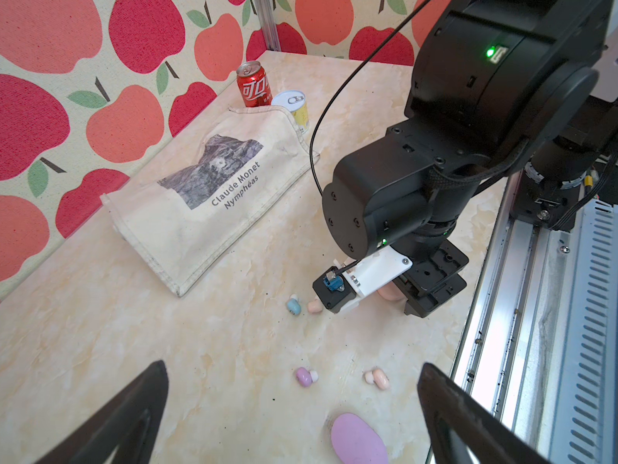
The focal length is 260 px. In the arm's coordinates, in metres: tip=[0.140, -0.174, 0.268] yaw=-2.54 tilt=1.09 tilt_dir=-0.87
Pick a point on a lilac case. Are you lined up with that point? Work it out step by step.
Lilac case: at (357, 440)
Where the gripper would land, going straight down: (335, 407)
Offset right in the image ~ 0.022 m
Offset up in the image ~ -0.027 m
Image right, in the arm's axes = (cos(yaw), sin(yaw)) = (cos(-2.54), sin(-2.54)) = (-0.824, -0.566)
Image up, in the arm's axes = (-sin(yaw), cos(yaw)) = (0.566, -0.824)
Move = offset right * image right + offset up * image up = 0.022 * (-0.824, -0.566) + (-0.027) * (0.566, -0.824) = (-0.033, 0.010) m
New position = tip + move = (0.140, -0.174) + (-0.033, 0.010) = (0.107, -0.164) m
Length of the move = sqrt((-0.033)**2 + 0.010**2) = 0.034 m
Lined up (within 0.02 m)? 0.034 >= 0.02, so no
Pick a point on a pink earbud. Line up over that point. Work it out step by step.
Pink earbud: at (379, 377)
Where the gripper would land, going straight down: (335, 407)
Offset right in the image ~ 0.055 m
Offset up in the image ~ 0.028 m
Image right, in the arm's axes = (cos(yaw), sin(yaw)) = (cos(-2.54), sin(-2.54)) = (-0.824, -0.566)
Image up, in the arm's axes = (-sin(yaw), cos(yaw)) = (0.566, -0.824)
Move = offset right * image right + offset up * image up = 0.055 * (-0.824, -0.566) + 0.028 * (0.566, -0.824) = (-0.029, -0.054) m
New position = tip + move = (0.140, -0.174) + (-0.029, -0.054) = (0.111, -0.228) m
Length of the move = sqrt((-0.029)**2 + (-0.054)**2) = 0.061 m
Lined up before the move (within 0.02 m)? 0.061 >= 0.02, so no
